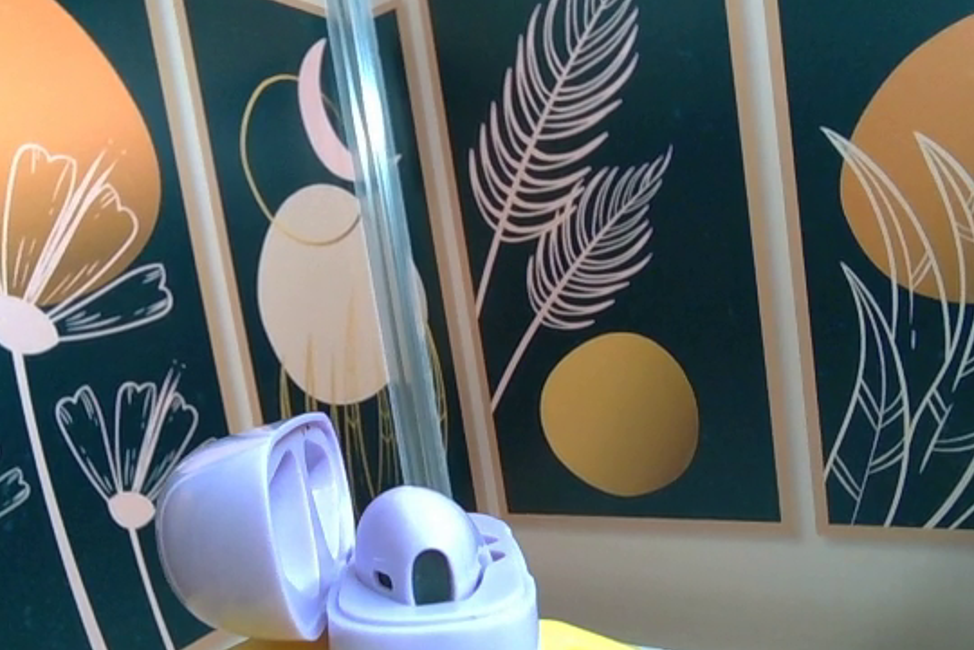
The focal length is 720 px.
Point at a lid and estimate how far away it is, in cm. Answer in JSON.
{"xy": [253, 515], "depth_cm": 6.7}
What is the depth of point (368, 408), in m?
0.856
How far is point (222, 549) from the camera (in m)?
0.069
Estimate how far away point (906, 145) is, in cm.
58.8
